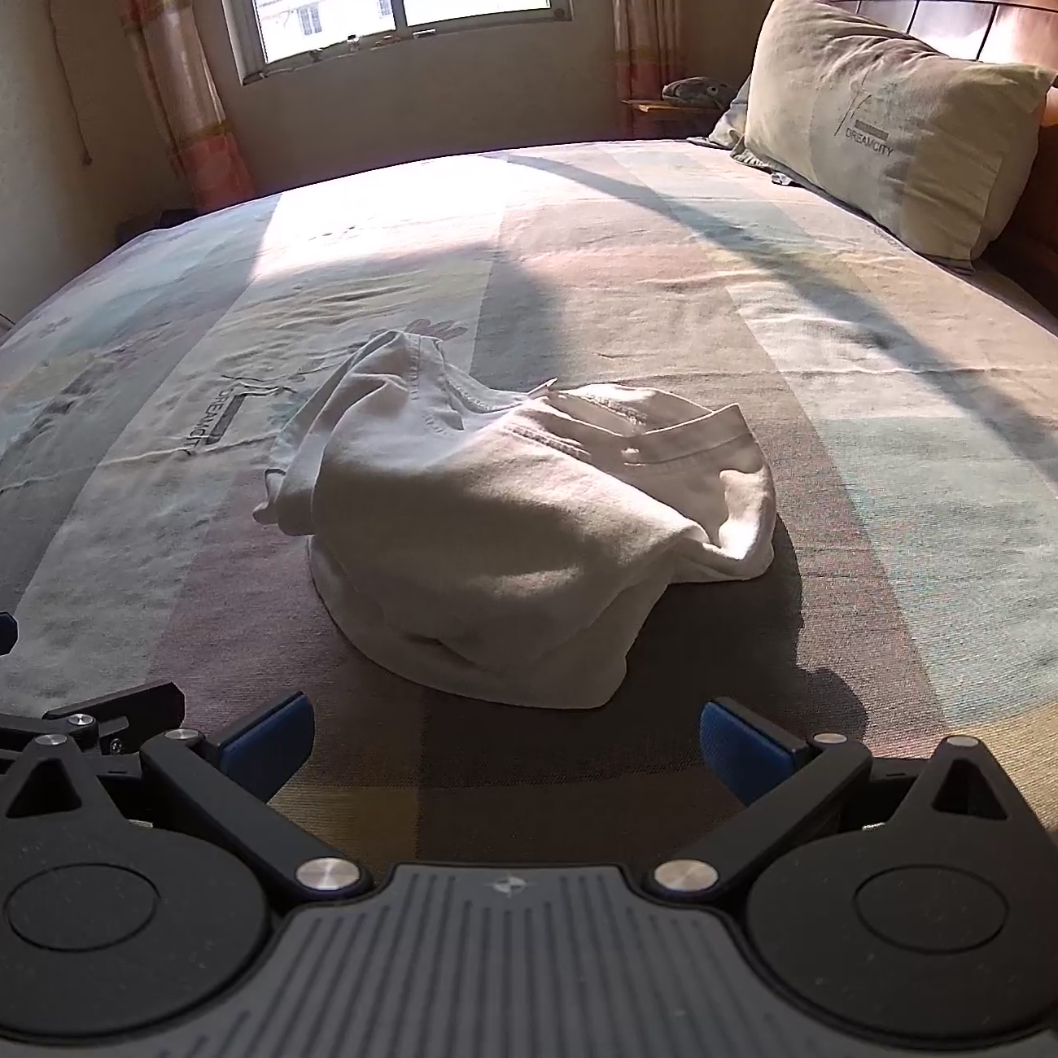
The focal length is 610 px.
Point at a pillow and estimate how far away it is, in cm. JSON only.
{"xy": [920, 137], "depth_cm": 49.9}
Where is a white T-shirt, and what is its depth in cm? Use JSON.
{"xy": [496, 541], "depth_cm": 23.0}
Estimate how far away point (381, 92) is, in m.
1.913
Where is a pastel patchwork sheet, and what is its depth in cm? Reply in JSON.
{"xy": [979, 538], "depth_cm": 27.8}
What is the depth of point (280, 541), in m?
0.350
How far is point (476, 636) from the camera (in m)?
0.243
